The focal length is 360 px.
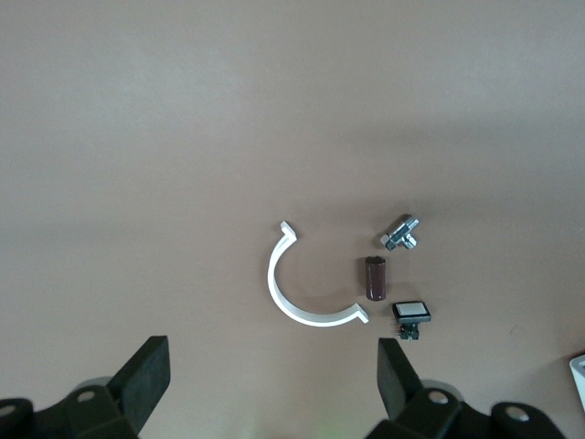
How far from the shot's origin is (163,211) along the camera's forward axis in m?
0.512

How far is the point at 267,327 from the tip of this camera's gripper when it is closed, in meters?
0.421

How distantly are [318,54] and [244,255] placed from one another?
0.295 metres

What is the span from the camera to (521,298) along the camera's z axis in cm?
55.2

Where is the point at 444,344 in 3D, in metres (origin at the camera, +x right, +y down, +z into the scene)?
(0.245, 0.198, 0.578)

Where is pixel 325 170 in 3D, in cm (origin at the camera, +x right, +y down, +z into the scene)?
(4.2, -7.3, 49.2)

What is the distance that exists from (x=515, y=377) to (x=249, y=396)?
0.457 m

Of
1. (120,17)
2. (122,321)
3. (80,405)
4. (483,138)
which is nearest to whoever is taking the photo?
(80,405)

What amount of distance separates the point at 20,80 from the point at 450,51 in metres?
0.555

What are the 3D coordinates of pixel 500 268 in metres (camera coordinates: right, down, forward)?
(0.313, 0.069, 0.536)

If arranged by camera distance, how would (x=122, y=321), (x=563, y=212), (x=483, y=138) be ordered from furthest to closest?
(x=122, y=321)
(x=563, y=212)
(x=483, y=138)

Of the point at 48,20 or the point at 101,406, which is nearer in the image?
the point at 101,406

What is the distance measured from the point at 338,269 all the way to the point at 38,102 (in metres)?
0.473

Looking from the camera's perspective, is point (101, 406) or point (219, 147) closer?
point (101, 406)

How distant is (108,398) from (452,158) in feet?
1.607

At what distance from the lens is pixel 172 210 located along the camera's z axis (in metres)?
0.512

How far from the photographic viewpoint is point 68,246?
0.529m

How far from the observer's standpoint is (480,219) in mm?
512

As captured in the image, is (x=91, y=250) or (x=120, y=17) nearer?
(x=120, y=17)

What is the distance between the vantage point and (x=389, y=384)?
0.136 m

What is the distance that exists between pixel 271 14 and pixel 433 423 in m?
0.465

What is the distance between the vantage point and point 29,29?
440 millimetres

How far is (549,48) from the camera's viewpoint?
0.443 metres

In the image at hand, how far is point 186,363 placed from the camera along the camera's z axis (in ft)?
1.944

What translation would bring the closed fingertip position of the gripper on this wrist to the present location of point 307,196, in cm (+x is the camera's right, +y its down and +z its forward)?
(2.8, -10.1, 33.9)

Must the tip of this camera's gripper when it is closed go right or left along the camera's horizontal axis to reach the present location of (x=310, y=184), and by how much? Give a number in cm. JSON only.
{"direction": "right", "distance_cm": 3.1}

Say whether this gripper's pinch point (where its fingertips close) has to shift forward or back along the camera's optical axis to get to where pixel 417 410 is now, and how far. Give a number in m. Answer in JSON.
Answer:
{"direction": "back", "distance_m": 0.064}
